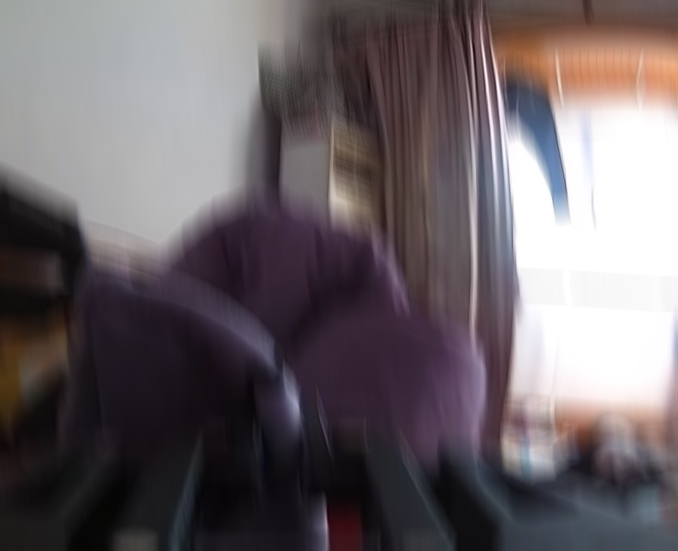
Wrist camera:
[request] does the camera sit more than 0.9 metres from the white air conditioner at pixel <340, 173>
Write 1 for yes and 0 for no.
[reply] 1
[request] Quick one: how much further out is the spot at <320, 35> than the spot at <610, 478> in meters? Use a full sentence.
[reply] Relative to the spot at <610, 478>, the spot at <320, 35> is further back by 1.75 metres.
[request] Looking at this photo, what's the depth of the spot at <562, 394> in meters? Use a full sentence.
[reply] The distance from the camera to the spot at <562, 394> is 3.19 metres.
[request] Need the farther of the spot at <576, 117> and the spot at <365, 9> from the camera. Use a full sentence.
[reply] Checking the spot at <576, 117> against the spot at <365, 9>, the farther from the camera turns out to be the spot at <576, 117>.
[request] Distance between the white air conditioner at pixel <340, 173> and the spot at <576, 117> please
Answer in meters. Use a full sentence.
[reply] The Euclidean distance from the white air conditioner at pixel <340, 173> to the spot at <576, 117> measures 2.05 metres.
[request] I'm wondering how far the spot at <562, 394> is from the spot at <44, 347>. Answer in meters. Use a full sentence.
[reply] The direct distance between the spot at <44, 347> and the spot at <562, 394> works out to 3.20 metres.
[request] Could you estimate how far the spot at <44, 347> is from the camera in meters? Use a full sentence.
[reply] The z-distance from the camera to the spot at <44, 347> is 1.19 metres.
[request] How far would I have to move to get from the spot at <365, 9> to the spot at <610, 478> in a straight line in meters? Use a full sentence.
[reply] Measured point to point, the spot at <365, 9> and the spot at <610, 478> are 2.62 metres apart.
